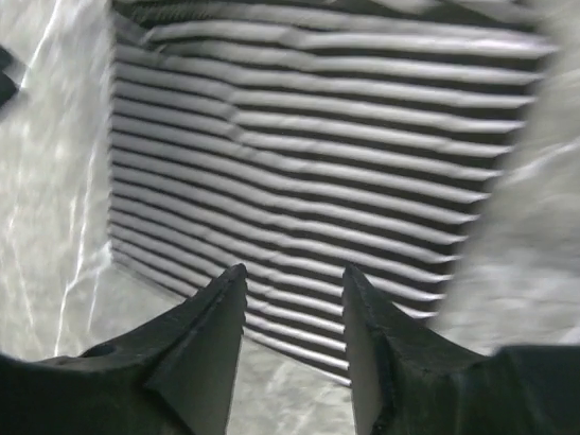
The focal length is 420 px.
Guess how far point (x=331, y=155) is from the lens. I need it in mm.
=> About 213 millimeters
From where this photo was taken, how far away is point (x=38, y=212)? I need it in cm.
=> About 32.9 centimeters
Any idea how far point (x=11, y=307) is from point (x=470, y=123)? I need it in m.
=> About 0.401 meters
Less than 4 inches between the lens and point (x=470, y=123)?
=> No
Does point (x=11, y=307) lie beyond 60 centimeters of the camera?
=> No
